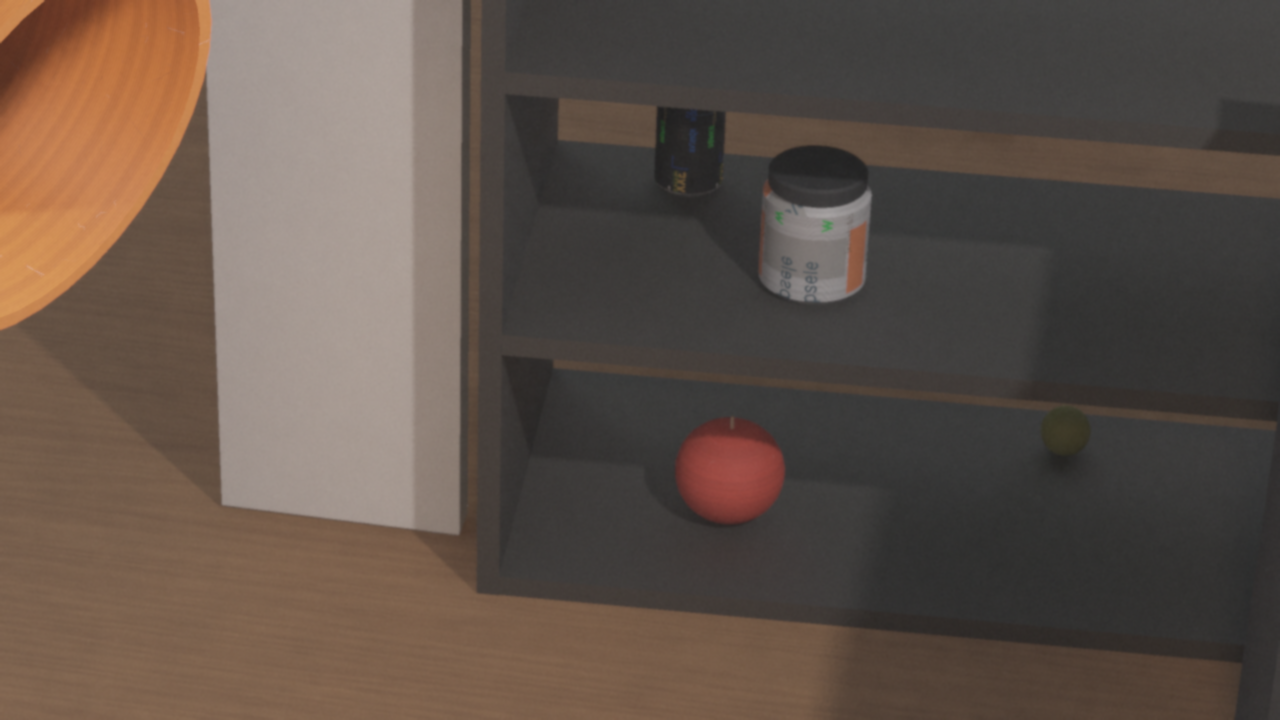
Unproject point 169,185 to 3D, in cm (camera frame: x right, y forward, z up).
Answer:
(-41.9, 326.2, 15.5)

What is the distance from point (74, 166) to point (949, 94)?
187.5 cm

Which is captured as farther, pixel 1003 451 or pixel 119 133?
pixel 1003 451

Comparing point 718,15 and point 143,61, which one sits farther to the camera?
point 718,15

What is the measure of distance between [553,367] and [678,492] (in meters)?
0.230

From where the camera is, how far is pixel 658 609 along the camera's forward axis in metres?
2.730

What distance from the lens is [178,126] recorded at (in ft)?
2.150

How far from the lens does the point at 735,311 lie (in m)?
2.659

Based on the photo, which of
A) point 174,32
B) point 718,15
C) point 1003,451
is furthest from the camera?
point 1003,451

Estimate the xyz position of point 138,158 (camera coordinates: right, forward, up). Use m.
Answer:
(-0.090, 0.658, 0.036)

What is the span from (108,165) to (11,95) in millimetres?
23

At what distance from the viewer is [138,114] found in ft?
2.157

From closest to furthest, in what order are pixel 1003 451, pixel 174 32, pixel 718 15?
pixel 174 32 < pixel 718 15 < pixel 1003 451

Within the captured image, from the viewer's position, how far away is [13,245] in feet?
2.143

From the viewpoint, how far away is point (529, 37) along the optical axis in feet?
8.390

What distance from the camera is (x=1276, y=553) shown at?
2.254 m

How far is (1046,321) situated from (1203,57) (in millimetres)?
231

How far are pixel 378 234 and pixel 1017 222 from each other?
0.491 meters

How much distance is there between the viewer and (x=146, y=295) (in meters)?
3.098

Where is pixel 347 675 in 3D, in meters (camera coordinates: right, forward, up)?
(-0.212, 2.649, -0.228)

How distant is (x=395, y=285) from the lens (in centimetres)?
269.4

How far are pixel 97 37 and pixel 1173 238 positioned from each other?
2173mm
